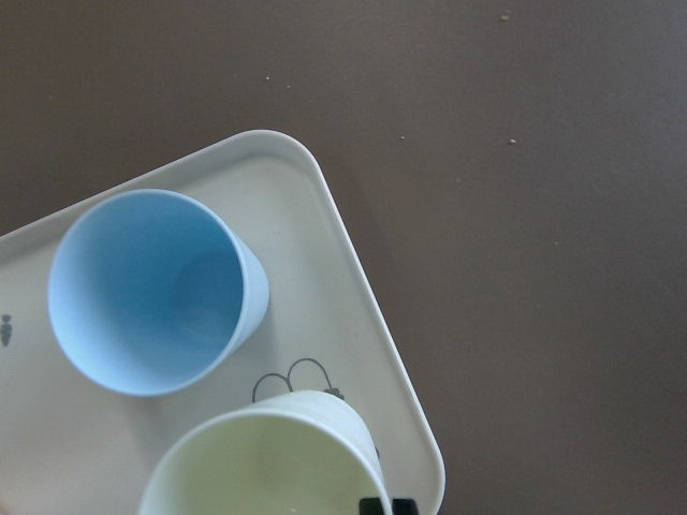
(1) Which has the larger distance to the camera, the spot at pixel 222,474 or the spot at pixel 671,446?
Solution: the spot at pixel 671,446
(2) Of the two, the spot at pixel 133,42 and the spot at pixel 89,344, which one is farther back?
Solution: The spot at pixel 133,42, it's more distant.
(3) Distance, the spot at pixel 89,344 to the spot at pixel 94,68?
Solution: I'd say 6.9 in.
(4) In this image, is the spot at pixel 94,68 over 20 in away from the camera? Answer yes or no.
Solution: No
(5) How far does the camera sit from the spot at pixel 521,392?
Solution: Roughly 9.9 in.
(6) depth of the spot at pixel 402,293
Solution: About 10.3 in.
